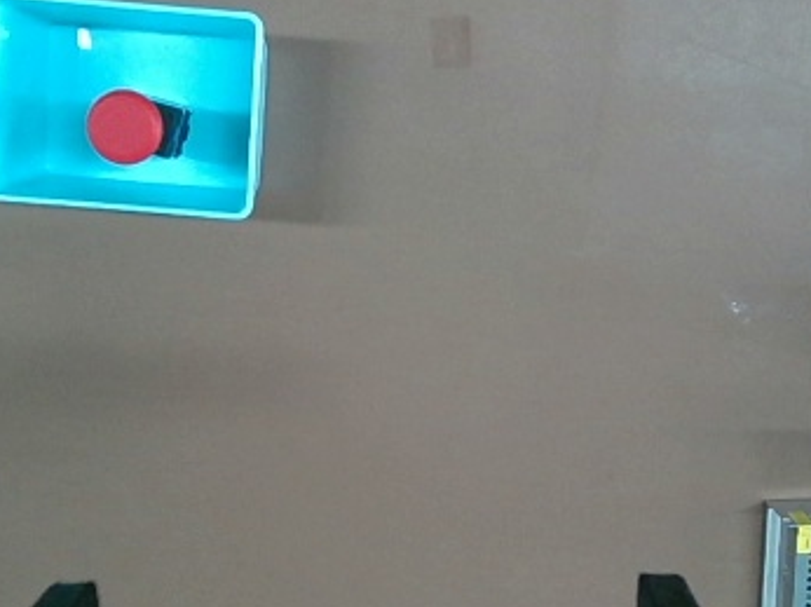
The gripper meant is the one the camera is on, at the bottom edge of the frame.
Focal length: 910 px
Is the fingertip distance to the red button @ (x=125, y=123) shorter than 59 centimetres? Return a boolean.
true
